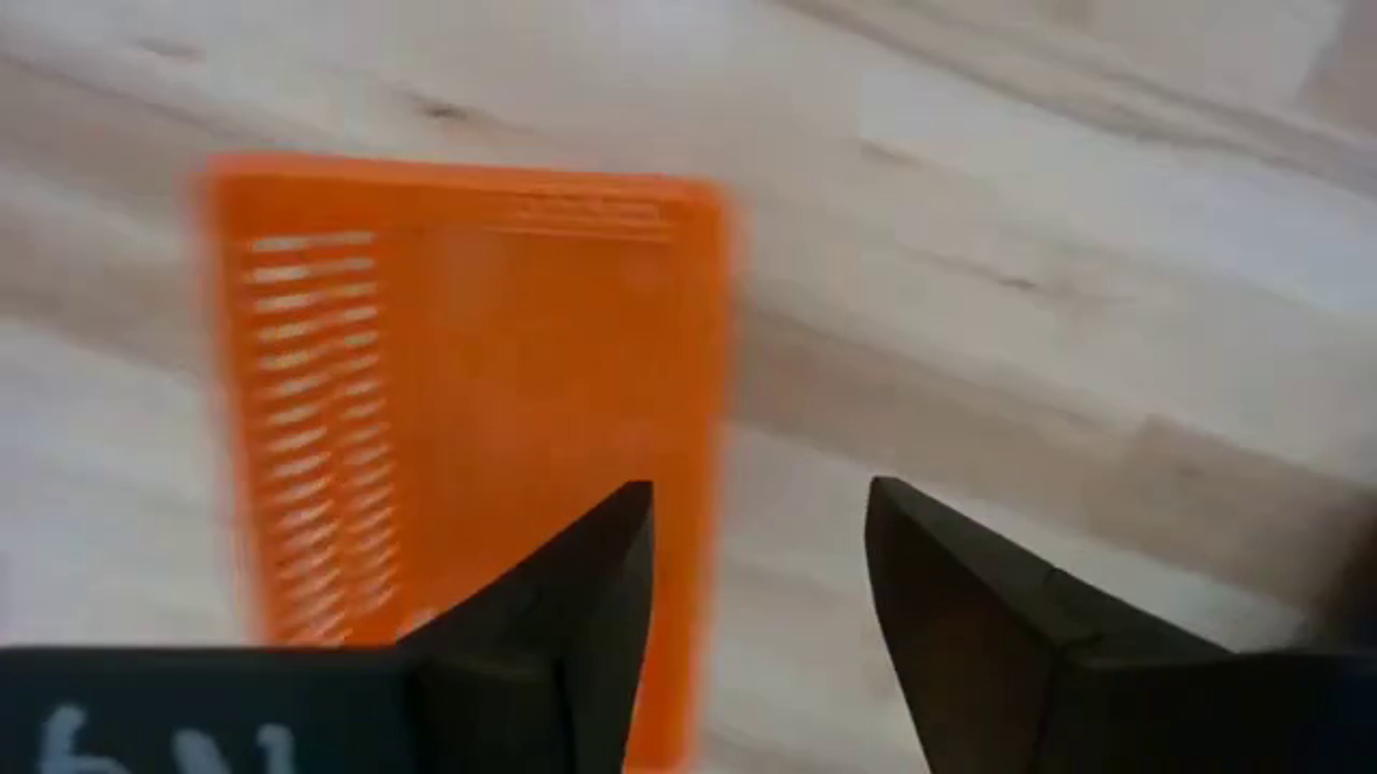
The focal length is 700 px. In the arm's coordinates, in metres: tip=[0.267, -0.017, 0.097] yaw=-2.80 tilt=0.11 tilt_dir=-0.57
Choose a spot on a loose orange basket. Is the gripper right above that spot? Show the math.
Loose orange basket: at (465, 368)
Where the gripper would land: (751, 361)
Offset right in the picture ≈ -0.085 m
Offset up in the picture ≈ -0.003 m
Picture right, in the arm's axes = (cos(yaw), sin(yaw)) = (cos(-2.80), sin(-2.80)) = (-0.942, -0.335)
Picture up, in the arm's axes = (-sin(yaw), cos(yaw)) = (0.335, -0.942)
Move = offset right × picture right + offset up × picture up = -0.085 × (-0.942, -0.335) + (-0.003) × (0.335, -0.942) = (0.079, 0.031) m
Goal = tip + move = (0.267, -0.017) + (0.079, 0.031) = (0.346, 0.014) m
Distance to move = √(0.079² + 0.031²) = 0.085 m
Lined up (within 0.02 m)? 0.085 ≥ 0.02, so no
